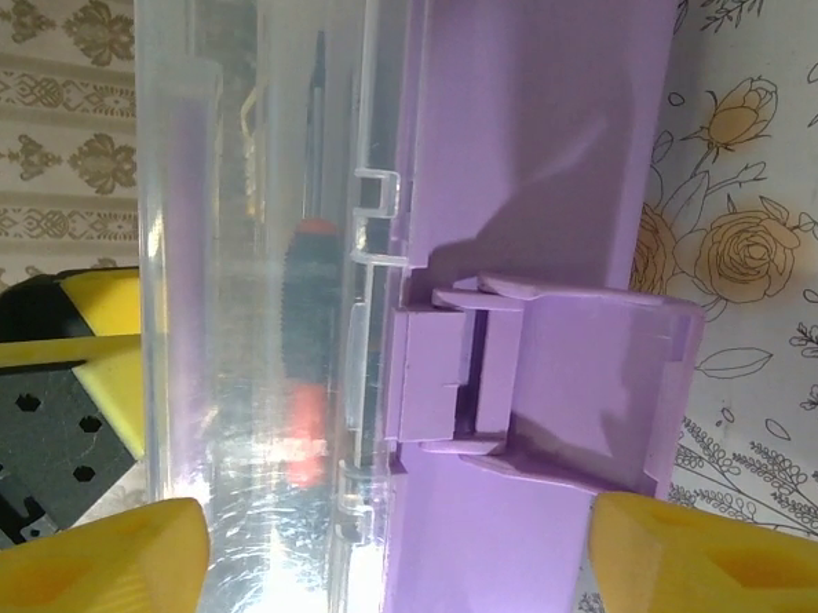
1. If a caption for this image read 'the purple latch at pixel column 499, row 386 is on the right, the screwdriver at pixel column 309, row 303 is on the left', would the caption contain an error?
no
2. From the camera's view, which of left or right makes the statement 'the screwdriver at pixel column 309, row 303 lies to the ___ of the purple latch at pixel column 499, row 386' untrue?
right
